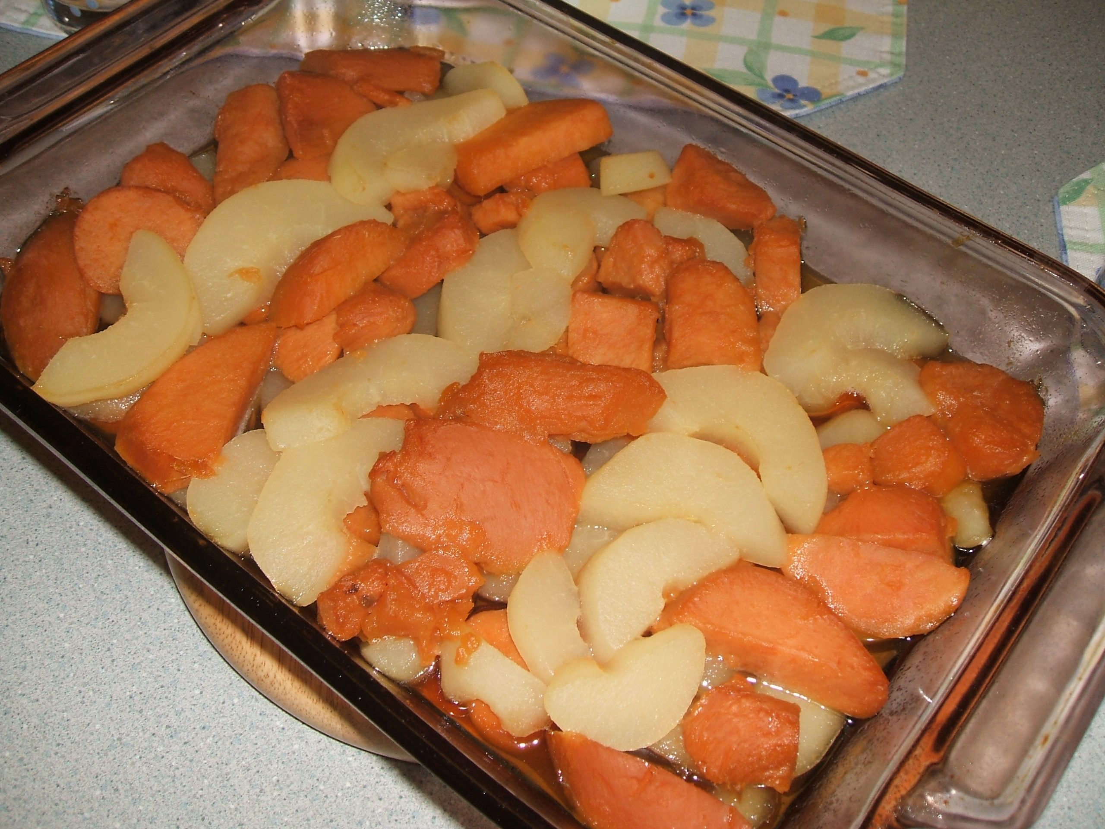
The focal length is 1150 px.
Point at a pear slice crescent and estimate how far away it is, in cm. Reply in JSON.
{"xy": [131, 334], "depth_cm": 40.1}
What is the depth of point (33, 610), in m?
0.420
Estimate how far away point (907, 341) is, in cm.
42.3
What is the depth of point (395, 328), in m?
0.419
